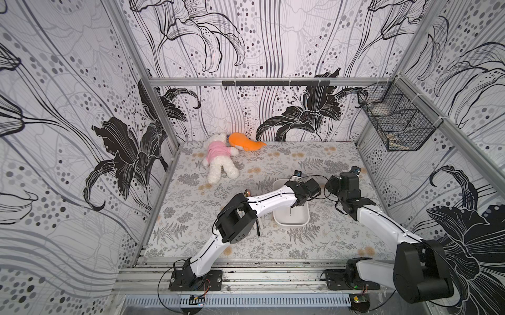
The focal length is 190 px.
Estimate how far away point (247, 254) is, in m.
0.820
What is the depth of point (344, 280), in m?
0.740
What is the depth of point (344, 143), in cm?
124.4
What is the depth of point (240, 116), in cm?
113.0
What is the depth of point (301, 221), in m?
0.920
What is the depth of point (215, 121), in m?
1.154
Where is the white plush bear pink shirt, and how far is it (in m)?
(218, 155), 1.047 m
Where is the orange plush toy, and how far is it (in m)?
(238, 140), 1.169 m
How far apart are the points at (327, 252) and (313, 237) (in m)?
0.080
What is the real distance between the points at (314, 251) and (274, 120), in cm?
72.8
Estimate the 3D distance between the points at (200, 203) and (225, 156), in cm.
28.1
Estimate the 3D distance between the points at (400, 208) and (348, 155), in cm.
38.4
